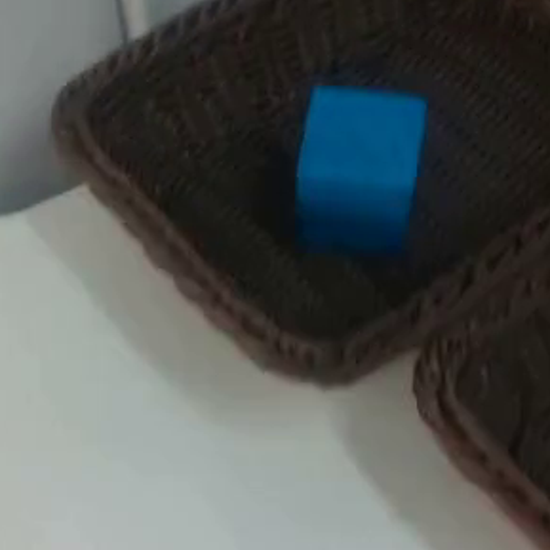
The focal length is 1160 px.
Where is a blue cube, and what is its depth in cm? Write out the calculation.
Location: (360, 160)
Opposite edges: (345, 251), (370, 89)
Size in pixels = sqrt((370 - 345)^2 + (251 - 89)^2) = 164 px
Physical size ≈ 7.0 cm
Distance from the camera = focal length * physical size / size in pixels = 1160 * 7.0 / 164 = 49.5 cm
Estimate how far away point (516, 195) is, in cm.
53.9
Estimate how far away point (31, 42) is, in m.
0.52
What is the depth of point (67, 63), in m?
0.54
